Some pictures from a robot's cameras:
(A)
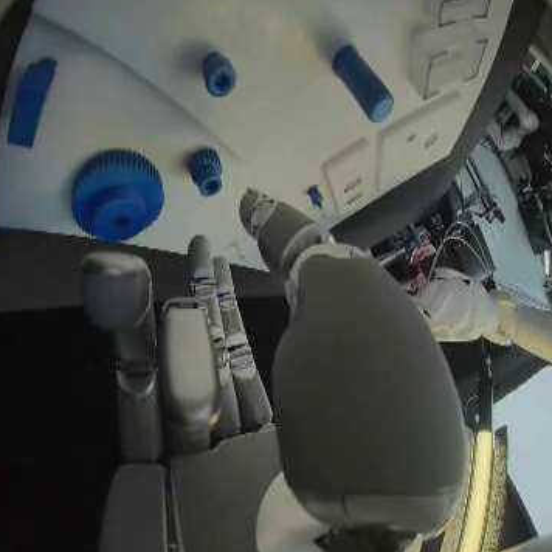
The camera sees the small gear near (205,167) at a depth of 0.125 m.
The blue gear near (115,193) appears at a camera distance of 0.096 m.
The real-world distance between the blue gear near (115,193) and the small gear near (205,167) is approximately 0.056 m.
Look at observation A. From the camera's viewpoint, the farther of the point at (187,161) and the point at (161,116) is the point at (187,161).
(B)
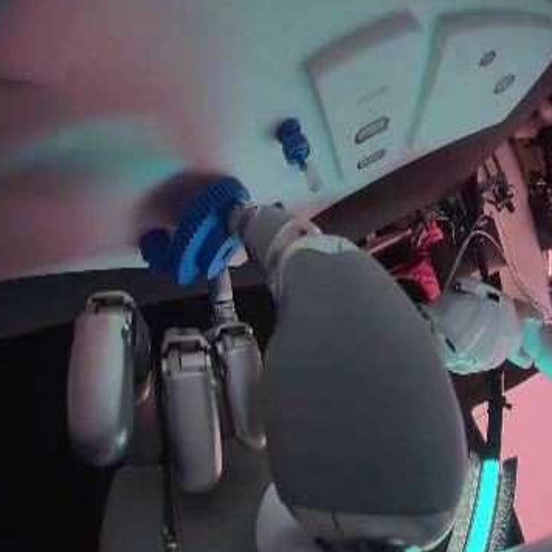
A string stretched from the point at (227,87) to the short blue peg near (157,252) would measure 0.092 m.
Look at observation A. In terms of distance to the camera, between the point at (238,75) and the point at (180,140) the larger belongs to the point at (180,140).
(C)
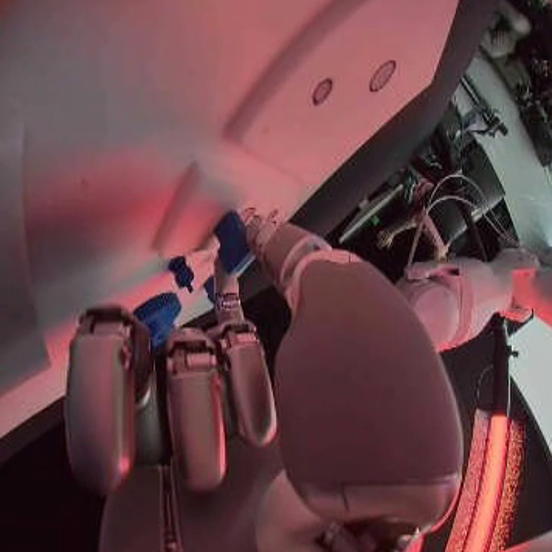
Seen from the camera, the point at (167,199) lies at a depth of 0.088 m.
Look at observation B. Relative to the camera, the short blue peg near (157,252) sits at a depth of 0.123 m.
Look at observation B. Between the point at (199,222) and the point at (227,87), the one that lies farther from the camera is the point at (199,222).
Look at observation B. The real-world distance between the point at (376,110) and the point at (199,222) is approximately 0.109 m.
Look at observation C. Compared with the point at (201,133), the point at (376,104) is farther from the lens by 0.056 m.
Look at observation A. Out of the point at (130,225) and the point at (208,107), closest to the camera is the point at (208,107).
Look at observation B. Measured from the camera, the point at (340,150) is 0.126 m away.
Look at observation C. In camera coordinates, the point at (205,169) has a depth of 0.088 m.
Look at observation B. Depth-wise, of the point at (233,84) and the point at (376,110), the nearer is the point at (233,84).
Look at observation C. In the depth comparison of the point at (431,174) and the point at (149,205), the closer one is the point at (149,205).
